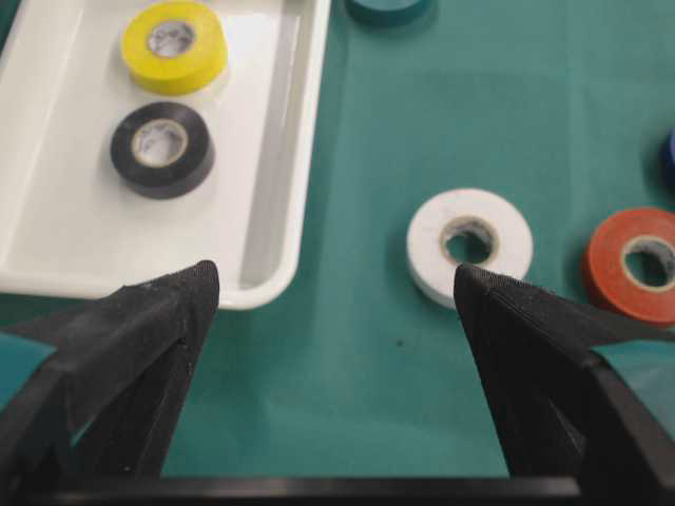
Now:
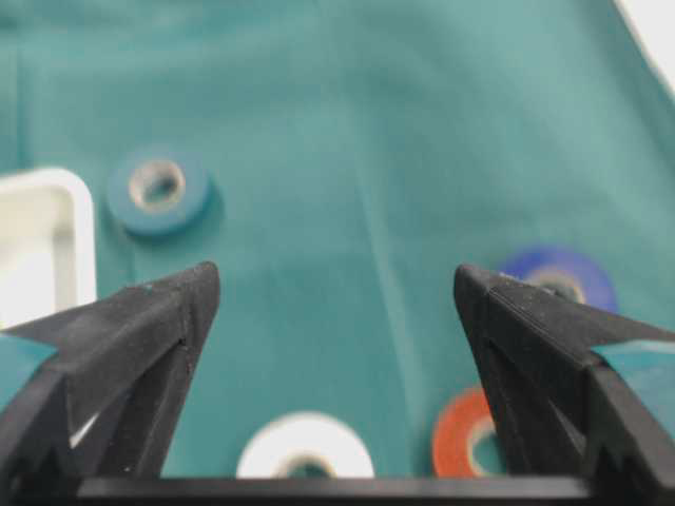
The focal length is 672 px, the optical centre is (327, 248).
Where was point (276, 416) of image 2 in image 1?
[448, 191]
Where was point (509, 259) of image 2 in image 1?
out of view
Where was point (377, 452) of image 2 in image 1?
[532, 242]
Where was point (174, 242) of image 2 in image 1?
[386, 29]
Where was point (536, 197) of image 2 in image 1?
out of view
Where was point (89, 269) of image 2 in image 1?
[319, 18]
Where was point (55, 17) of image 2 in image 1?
out of view
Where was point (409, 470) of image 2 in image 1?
[558, 264]
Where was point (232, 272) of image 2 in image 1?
[433, 66]
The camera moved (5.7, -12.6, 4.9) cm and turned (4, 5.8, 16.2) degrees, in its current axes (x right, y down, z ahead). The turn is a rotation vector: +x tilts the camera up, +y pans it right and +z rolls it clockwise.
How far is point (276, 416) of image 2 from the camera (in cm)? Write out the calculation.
In image 1: (448, 191)
Lens distortion: small
With the camera's turn undone = (448, 191) rotated by (-4, -5.8, -16.2) degrees = (366, 216)
Shift in y = 216 - 416 = -200 px
Pixels from centre = 216 - 248 = -32 px
Depth = (focal length × move down - pixels from centre × move ahead) / shift = (672 × (-12.6) - (-32) × 4.9) / (-200) = (-8467.2 - (-156.8)) / (-200) = -8310.4 / (-200) = 41.6 cm
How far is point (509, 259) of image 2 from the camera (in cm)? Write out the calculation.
In image 1: out of view, so can't triangulate
Depth by eye ≈ 42.9 cm
